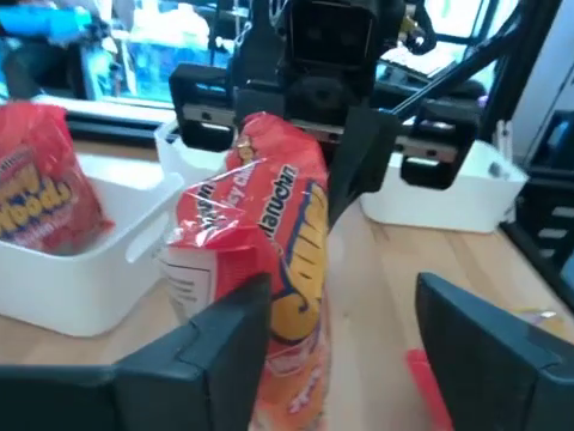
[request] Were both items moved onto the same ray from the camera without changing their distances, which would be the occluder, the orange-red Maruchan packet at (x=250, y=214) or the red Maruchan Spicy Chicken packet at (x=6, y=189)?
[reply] the orange-red Maruchan packet
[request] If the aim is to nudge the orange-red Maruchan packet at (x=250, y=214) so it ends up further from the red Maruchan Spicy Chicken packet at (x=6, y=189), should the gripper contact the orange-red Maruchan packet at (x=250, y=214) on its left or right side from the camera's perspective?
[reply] left
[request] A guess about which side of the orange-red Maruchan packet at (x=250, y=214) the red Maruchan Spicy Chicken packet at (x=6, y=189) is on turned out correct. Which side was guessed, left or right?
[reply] left
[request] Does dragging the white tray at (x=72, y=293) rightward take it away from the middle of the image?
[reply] no
